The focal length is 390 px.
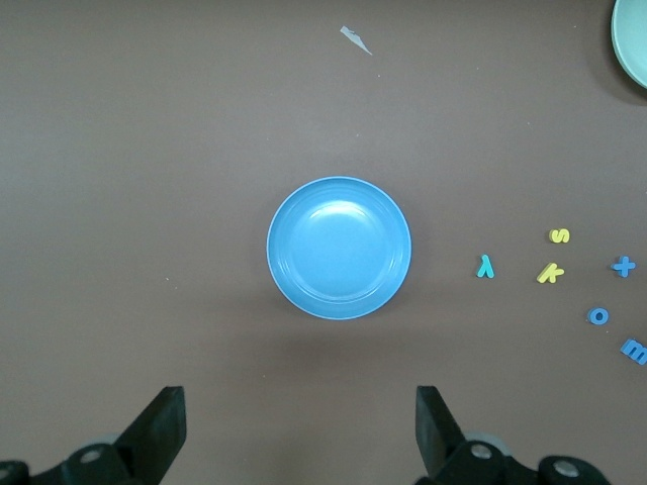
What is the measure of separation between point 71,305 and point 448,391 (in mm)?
576

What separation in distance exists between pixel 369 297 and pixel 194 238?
0.869ft

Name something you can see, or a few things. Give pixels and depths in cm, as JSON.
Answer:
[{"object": "blue plate", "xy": [338, 249], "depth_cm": 55.4}]

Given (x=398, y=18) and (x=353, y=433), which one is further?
(x=353, y=433)

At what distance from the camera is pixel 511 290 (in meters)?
0.562

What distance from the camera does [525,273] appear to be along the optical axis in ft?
1.835

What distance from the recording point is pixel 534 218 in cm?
55.1

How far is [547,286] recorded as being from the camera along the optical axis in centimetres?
56.0

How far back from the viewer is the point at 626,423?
0.579 m

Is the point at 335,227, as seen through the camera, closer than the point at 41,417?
Yes

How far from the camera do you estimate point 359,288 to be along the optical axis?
0.558m

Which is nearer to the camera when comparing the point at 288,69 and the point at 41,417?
the point at 288,69

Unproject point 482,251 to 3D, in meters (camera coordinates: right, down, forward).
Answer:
(0.223, 0.006, 0.557)

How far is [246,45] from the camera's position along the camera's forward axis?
1.760 feet

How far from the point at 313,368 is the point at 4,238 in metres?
0.494

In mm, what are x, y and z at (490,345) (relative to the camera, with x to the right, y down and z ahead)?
(240, 144, 571)

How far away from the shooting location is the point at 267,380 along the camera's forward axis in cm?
58.4

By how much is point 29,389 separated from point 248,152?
0.494 meters
